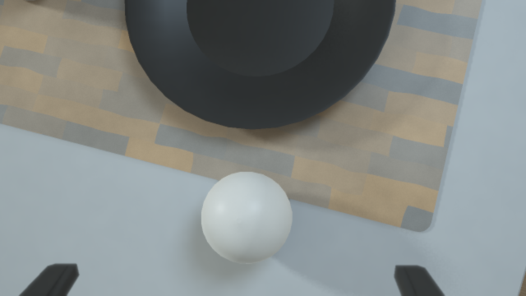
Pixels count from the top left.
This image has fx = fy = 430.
State the gripper-frame displacement from the fingertips to the spot at pixel (297, 29). Round it.
Answer: 3 cm to the right, 3 cm up, 27 cm forward
Please estimate how far the ball lies ahead of the gripper tips along its pointing axis. Round it.
Answer: 14 cm
what's the forward distance to the spot at pixel (231, 137) from the fingertips along the gripper's axis
Round it.
Answer: 23 cm
